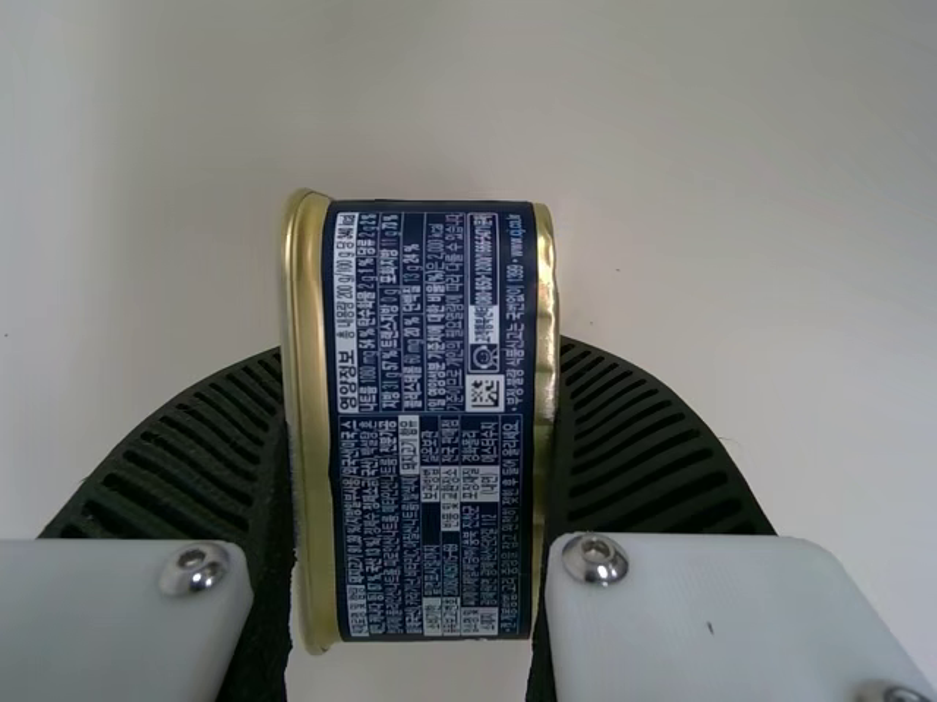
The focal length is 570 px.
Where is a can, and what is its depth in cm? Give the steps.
Position in the image: (431, 439)
Opposite edges: (418, 200), (426, 639)
Size in the image = √((426 − 418)² + (639 − 200)²) = 439 px
Physical size ≈ 8.1 cm
Distance = focal length × physical size ÷ size in the image = 570 × 8.1 ÷ 439 = 10.5 cm
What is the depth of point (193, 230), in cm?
19.7
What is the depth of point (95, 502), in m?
0.082
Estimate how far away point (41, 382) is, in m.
0.206
